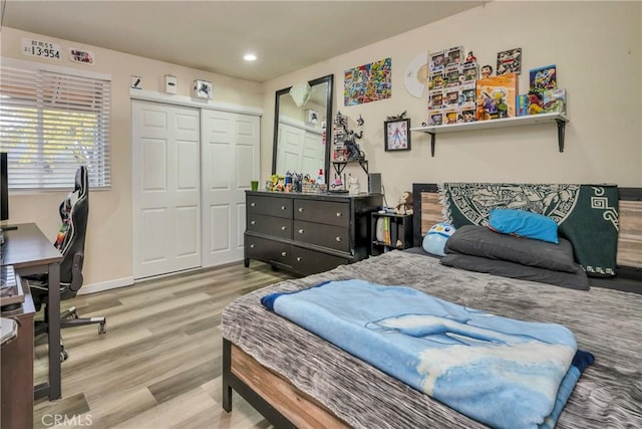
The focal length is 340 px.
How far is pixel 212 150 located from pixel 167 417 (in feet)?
10.6

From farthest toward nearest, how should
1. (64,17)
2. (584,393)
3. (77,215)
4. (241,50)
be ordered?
(241,50) → (64,17) → (77,215) → (584,393)

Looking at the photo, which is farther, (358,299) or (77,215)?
(77,215)

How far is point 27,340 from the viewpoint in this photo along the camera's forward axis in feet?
4.27

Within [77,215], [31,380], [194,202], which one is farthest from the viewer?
[194,202]

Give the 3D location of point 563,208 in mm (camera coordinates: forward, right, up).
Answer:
(2199, 1574, 39)

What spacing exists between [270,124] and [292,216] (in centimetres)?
162

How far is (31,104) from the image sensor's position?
9.88ft

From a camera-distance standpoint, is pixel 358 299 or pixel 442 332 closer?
pixel 442 332

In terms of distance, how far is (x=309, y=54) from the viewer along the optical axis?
3.61 m

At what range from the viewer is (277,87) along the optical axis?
443 cm

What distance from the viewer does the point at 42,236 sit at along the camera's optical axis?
2344 mm

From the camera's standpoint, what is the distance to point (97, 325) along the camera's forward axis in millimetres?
2600

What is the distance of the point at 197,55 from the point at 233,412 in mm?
3421

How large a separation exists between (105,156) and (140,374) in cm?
240

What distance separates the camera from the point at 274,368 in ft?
4.17

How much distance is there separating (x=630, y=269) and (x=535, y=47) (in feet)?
5.19

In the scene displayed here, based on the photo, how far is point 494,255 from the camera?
208 centimetres

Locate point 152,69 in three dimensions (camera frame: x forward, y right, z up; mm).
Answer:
(3725, -1849, 1590)

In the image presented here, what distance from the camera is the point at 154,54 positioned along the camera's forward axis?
11.7 feet

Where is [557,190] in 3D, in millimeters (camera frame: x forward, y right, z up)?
(2238, 1563, 159)

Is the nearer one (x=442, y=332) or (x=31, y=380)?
(x=442, y=332)

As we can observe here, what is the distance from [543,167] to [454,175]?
634mm
